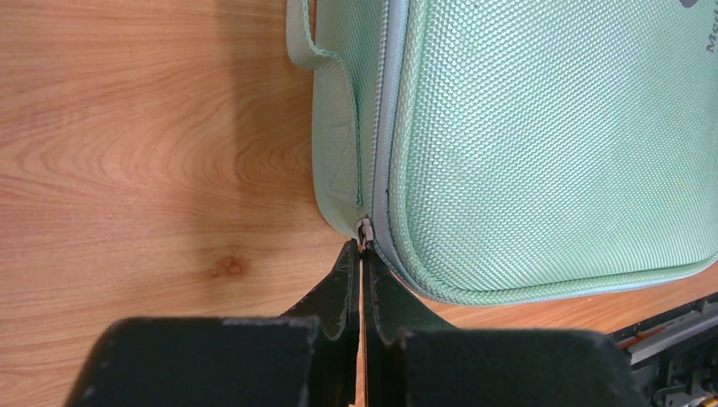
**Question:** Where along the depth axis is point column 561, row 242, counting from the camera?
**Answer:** about 0.136 meters

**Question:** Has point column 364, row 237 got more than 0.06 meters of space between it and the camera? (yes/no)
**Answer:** yes

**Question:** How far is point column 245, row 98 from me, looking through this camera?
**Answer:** about 0.168 meters

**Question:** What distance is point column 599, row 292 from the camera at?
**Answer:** about 0.154 meters

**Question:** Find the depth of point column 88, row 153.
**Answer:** about 0.145 meters

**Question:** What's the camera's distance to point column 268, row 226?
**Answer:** about 0.181 meters

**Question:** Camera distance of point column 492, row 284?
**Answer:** about 0.125 meters

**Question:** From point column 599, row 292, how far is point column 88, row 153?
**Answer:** about 0.219 meters

